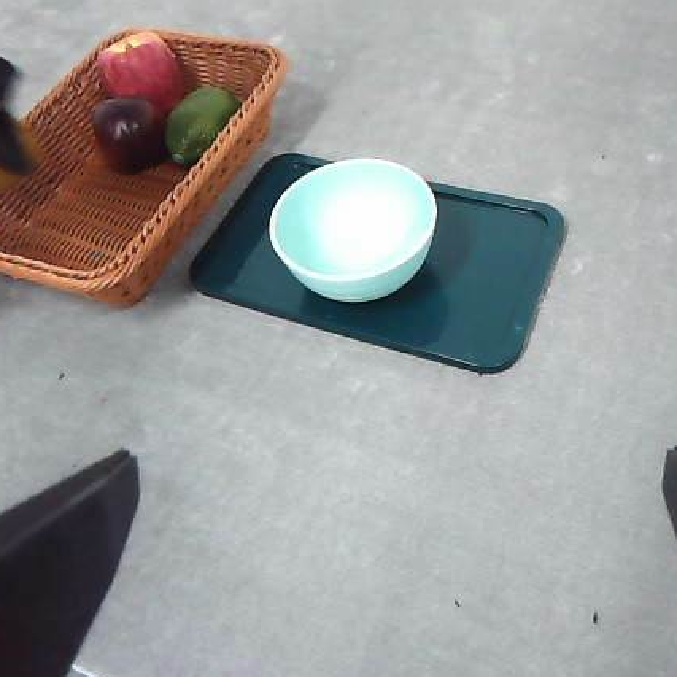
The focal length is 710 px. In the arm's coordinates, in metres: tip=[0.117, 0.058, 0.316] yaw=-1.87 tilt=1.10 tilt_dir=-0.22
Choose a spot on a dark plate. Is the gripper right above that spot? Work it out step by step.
Dark plate: at (491, 278)
Where the gripper would land: below the image
Offset right in the image ≈ 0.026 m
Offset up in the image ≈ 0.307 m
Image right, in the arm's axes = (cos(yaw), sin(yaw)) = (cos(-1.87), sin(-1.87)) = (-0.295, -0.956)
Image up, in the arm's axes = (-sin(yaw), cos(yaw)) = (0.956, -0.295)
Move = offset right × image right + offset up × image up = 0.026 × (-0.295, -0.956) + 0.307 × (0.956, -0.295) = (0.286, -0.115) m
Goal = tip + move = (0.117, 0.058) + (0.286, -0.115) = (0.403, -0.057) m
Length of the move = √(0.286² + (-0.115)²) = 0.308 m
Lined up (within 0.02 m)? 0.308 ≥ 0.02, so no
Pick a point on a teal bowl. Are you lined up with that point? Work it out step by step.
Teal bowl: at (352, 228)
Where the gripper would land: below the image
Offset right in the image ≈ -0.078 m
Offset up in the image ≈ 0.351 m
Image right, in the arm's axes = (cos(yaw), sin(yaw)) = (cos(-1.87), sin(-1.87)) = (-0.295, -0.956)
Image up, in the arm's axes = (-sin(yaw), cos(yaw)) = (0.956, -0.295)
Move = offset right × image right + offset up × image up = -0.078 × (-0.295, -0.956) + 0.351 × (0.956, -0.295) = (0.359, -0.029) m
Goal = tip + move = (0.117, 0.058) + (0.359, -0.029) = (0.476, 0.029) m
Length of the move = √(0.359² + (-0.029)²) = 0.360 m
Lined up (within 0.02 m)? 0.360 ≥ 0.02, so no
